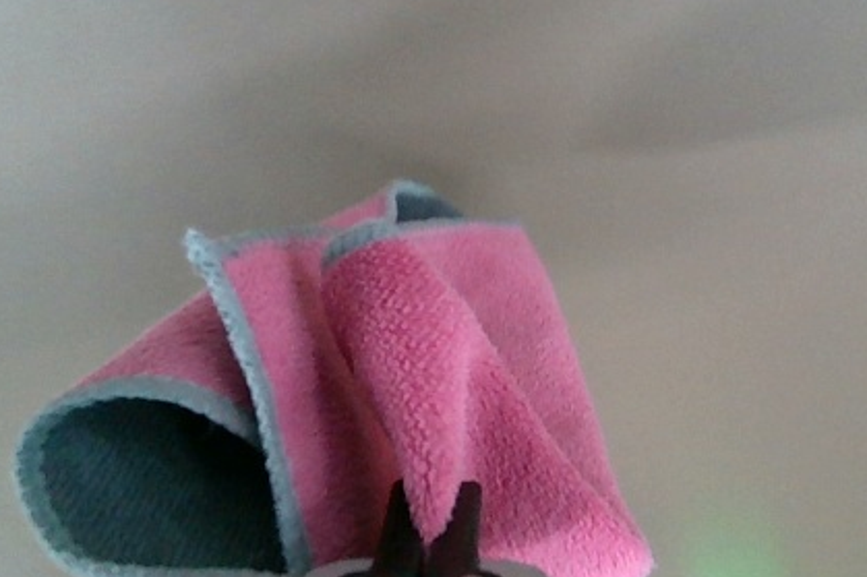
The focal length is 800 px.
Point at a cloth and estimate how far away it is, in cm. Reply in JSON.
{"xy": [359, 350], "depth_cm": 15.4}
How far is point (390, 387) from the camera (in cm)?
14.8
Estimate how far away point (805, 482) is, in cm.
51.8
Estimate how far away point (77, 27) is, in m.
0.39
